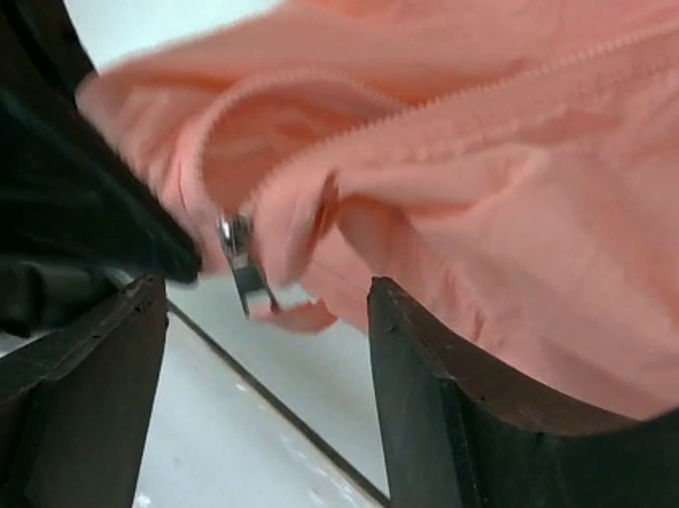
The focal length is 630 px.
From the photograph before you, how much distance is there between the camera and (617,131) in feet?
0.836

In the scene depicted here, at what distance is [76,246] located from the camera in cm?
19.0

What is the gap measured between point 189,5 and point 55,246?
41.0 cm

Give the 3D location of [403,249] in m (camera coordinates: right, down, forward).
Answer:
(0.020, -0.002, 0.201)

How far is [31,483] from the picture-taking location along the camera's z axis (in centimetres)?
7.3

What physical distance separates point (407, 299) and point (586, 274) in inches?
3.44

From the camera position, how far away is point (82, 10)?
0.652 metres

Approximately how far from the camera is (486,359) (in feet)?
0.323

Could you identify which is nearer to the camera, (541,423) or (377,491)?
(541,423)

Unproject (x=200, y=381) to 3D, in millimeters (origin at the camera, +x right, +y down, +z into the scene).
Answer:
(-106, 96, 478)

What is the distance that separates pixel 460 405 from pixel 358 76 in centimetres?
16.7

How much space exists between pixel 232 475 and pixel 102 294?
20.2cm

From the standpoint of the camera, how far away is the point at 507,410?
0.076 m

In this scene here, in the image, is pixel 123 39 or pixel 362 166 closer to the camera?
pixel 362 166

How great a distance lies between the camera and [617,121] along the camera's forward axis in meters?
0.255

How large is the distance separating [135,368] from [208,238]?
0.235ft

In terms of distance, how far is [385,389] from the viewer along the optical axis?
0.127m

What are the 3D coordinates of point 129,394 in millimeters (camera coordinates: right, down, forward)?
(-39, 26, 115)

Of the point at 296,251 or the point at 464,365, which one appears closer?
the point at 464,365

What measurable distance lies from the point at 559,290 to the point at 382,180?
2.44 inches

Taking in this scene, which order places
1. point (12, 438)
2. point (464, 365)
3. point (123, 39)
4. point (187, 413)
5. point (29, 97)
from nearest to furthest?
1. point (12, 438)
2. point (464, 365)
3. point (29, 97)
4. point (187, 413)
5. point (123, 39)

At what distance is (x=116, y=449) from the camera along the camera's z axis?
109 mm

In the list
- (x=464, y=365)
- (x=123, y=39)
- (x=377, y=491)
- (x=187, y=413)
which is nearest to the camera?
(x=464, y=365)
